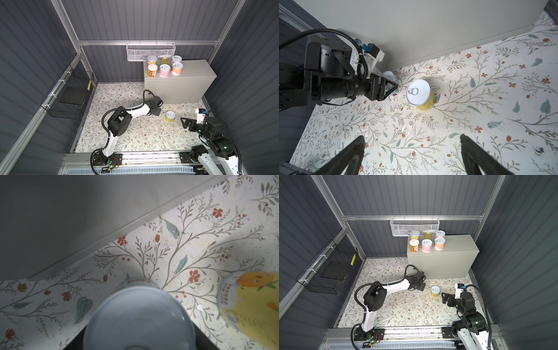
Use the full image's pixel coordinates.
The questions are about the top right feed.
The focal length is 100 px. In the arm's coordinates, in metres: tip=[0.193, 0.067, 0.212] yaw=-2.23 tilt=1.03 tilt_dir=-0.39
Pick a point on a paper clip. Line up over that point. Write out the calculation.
Paper clip: pixel (497, 125)
Where the gripper would land: (444, 142)
Offset right in the image ~ 0.123 m
Offset up in the image ~ 0.029 m
Image right, in the arm's axes = (cos(yaw), sin(yaw)) = (cos(-2.23), sin(-2.23)) = (-0.612, -0.790)
Image up, in the arm's axes = (-sin(yaw), cos(yaw)) = (0.790, -0.612)
Move = offset right * image right + offset up * image up = 0.123 * (-0.612, -0.790) + 0.029 * (0.790, -0.612) = (-0.052, -0.115) m
Goal = tip + move = (0.193, 0.067) + (-0.052, -0.115) = (0.141, -0.048) m
Distance to move = sqrt((-0.052)**2 + (-0.115)**2) = 0.126 m
Lined up to begin with (within 0.02 m)? 0.126 >= 0.02, so no
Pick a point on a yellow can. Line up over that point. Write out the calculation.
Yellow can: pixel (420, 92)
Where the gripper would land: (444, 142)
Offset right in the image ~ -0.039 m
Offset up in the image ~ 0.116 m
Image right, in the arm's axes = (cos(yaw), sin(yaw)) = (cos(-2.23), sin(-2.23)) = (-0.612, -0.790)
Image up, in the arm's axes = (-sin(yaw), cos(yaw)) = (0.790, -0.612)
Move = offset right * image right + offset up * image up = -0.039 * (-0.612, -0.790) + 0.116 * (0.790, -0.612) = (0.116, -0.040) m
Goal = tip + move = (0.193, 0.067) + (0.116, -0.040) = (0.309, 0.027) m
Distance to move = sqrt(0.116**2 + (-0.040)**2) = 0.123 m
Lined up to begin with (within 0.02 m)? 0.123 >= 0.02, so no
